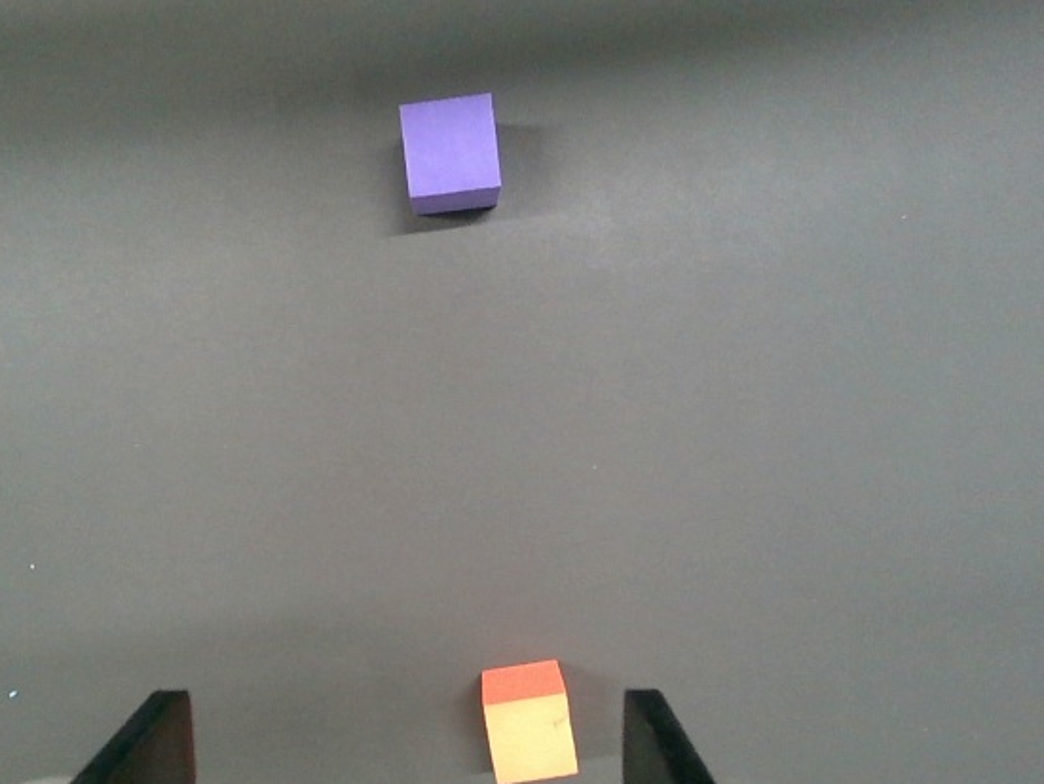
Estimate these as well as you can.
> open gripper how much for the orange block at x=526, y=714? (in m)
0.059
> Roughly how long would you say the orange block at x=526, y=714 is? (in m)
0.084
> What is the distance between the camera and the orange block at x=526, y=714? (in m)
0.532
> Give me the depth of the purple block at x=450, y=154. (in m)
0.478
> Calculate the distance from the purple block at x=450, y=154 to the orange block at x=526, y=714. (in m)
0.392
